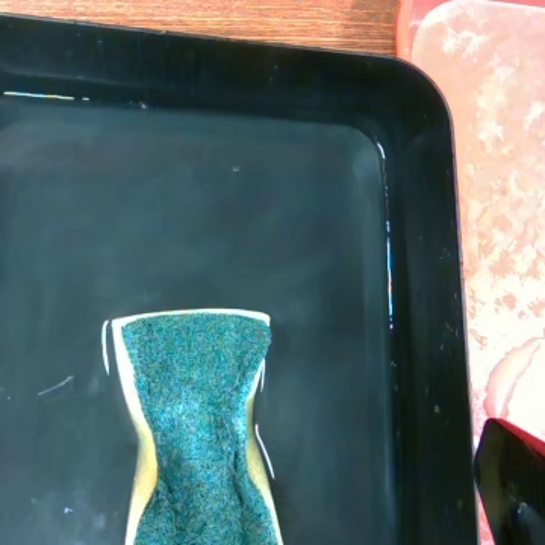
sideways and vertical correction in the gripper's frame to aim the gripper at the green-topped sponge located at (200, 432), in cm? It's 0.9cm left and 4.2cm down in the gripper's frame.
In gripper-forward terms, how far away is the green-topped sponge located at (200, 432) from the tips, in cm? 4.7cm along the approach axis.
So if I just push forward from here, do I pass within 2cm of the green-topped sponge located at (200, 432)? no
